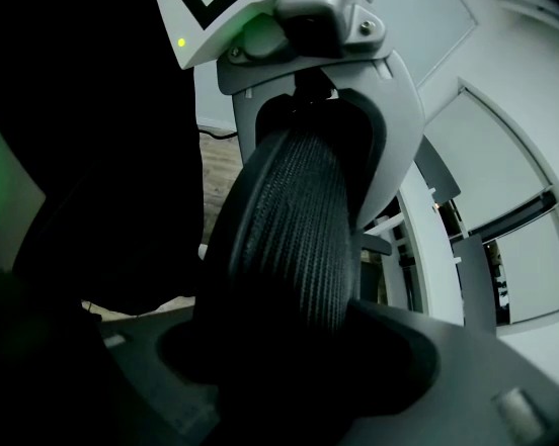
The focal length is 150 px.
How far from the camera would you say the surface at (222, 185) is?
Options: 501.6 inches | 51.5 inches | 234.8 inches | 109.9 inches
51.5 inches

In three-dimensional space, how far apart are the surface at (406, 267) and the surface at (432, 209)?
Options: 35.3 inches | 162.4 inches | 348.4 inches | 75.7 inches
35.3 inches

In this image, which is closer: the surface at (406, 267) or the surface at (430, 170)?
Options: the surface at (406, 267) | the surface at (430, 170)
the surface at (430, 170)

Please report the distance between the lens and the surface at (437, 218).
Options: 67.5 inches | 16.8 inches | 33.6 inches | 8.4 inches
33.6 inches

